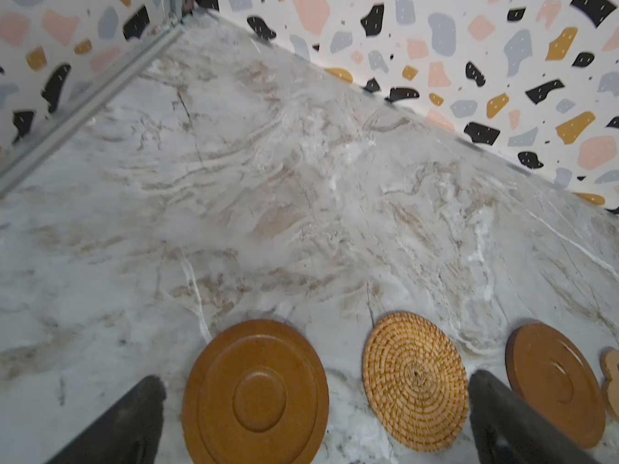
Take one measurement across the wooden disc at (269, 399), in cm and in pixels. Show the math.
Physical size: about 10.9 cm
Opposite edges: (183, 399), (328, 399)
Size in the image = 328 - 183 = 145 px
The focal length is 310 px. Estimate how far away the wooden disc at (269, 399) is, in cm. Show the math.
Depth = focal length * physical size / size in the image = 310 * 10.9 / 145 = 23.3 cm
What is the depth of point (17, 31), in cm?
29.0
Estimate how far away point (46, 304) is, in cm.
22.9
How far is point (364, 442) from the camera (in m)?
0.249
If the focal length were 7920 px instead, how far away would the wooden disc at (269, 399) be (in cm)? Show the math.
Depth = focal length * physical size / size in the image = 7920 * 10.9 / 145 = 595.4 cm
